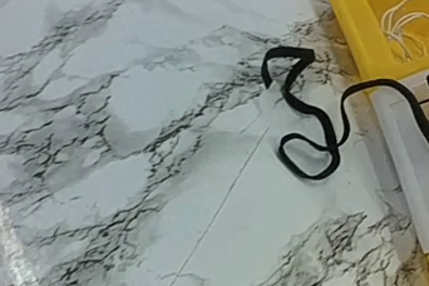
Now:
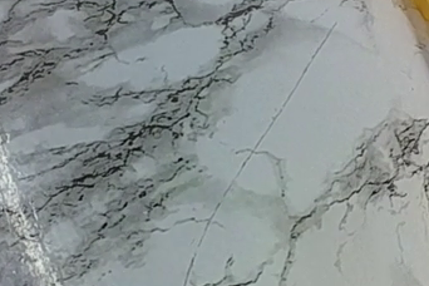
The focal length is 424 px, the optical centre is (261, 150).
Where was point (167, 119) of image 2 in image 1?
[99, 254]
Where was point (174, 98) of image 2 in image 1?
[105, 233]
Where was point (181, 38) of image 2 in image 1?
[111, 172]
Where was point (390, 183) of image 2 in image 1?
[318, 285]
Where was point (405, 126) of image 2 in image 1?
[338, 224]
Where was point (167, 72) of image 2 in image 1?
[98, 208]
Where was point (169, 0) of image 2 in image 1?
[100, 133]
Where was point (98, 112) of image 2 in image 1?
[39, 252]
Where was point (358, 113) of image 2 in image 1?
[286, 221]
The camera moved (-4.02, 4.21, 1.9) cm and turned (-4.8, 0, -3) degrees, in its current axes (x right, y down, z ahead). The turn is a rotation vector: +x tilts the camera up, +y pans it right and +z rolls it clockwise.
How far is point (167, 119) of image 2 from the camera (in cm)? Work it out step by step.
Match in image 1: (99, 254)
Lens distortion: too large to triangulate
Depth ≈ 17.3 cm
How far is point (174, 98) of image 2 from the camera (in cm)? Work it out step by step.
Match in image 1: (105, 233)
Lens distortion: too large to triangulate
Depth ≈ 17.8 cm
